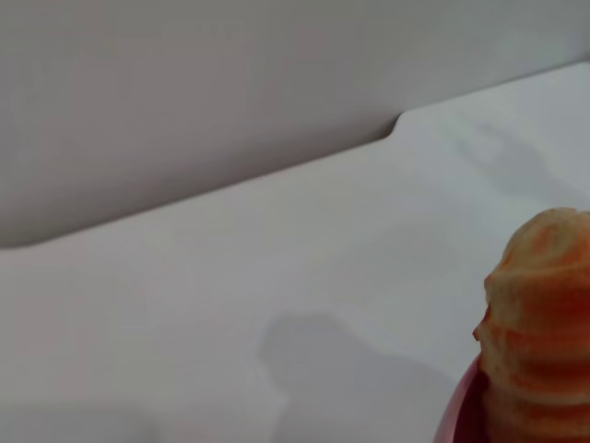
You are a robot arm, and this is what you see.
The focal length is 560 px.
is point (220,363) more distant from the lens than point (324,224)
No.
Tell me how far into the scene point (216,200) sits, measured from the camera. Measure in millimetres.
The depth at point (216,200) is 385 mm.
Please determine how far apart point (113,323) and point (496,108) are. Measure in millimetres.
Measured in 3D, the distance from point (113,323) to point (496,108) is 445 mm.
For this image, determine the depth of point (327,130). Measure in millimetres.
The camera sees point (327,130) at a depth of 472 mm.
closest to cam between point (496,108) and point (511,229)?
When point (496,108) and point (511,229) are compared by distance to the camera, the closer is point (511,229).
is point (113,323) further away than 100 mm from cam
Yes.
